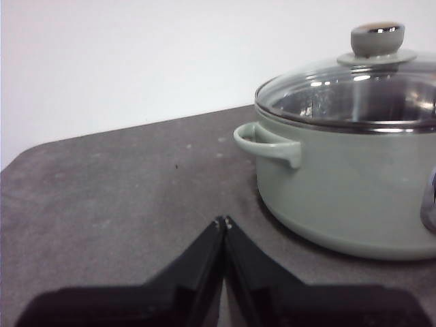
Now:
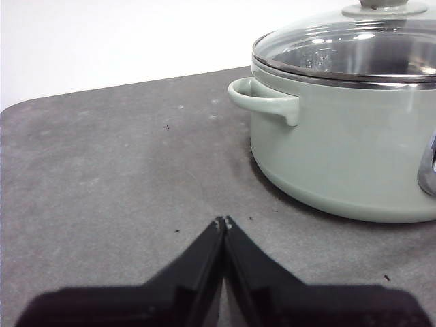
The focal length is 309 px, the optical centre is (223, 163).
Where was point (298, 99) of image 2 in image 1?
[299, 143]
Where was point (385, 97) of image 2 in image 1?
[383, 142]
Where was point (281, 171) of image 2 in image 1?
[287, 210]
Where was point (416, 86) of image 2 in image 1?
[412, 131]
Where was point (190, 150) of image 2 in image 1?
[198, 189]
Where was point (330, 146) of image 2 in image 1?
[333, 186]
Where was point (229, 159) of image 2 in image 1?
[237, 197]
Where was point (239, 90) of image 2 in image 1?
[244, 135]
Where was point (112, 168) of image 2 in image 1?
[124, 209]
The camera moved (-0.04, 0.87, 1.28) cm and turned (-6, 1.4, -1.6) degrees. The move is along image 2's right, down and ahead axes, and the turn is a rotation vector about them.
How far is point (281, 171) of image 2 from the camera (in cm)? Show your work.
Same point in image 1: (287, 210)
Lens distortion: small
Corrected for the turn = (287, 210) rotated by (6, -1.4, 1.6) degrees = (278, 179)
Parallax in y = 179 - 171 = 8 px, too small to triangulate
Depth ~ 29.6 cm
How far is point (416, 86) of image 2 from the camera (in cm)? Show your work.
Same point in image 1: (412, 131)
Lens distortion: small
Corrected for the turn = (412, 131) rotated by (6, -1.4, 1.6) degrees = (406, 104)
Parallax in y = 104 - 86 = 18 px
Pixels from centre = 104 - 163 = -59 px
Depth = (focal length * move down - pixels from centre * move ahead) / parallax = (309 * 0.87 - (-59) * 1.28) / 18 = (268.83 - (-75.52)) / 18 = 344.35 / 18 = 19.1 cm
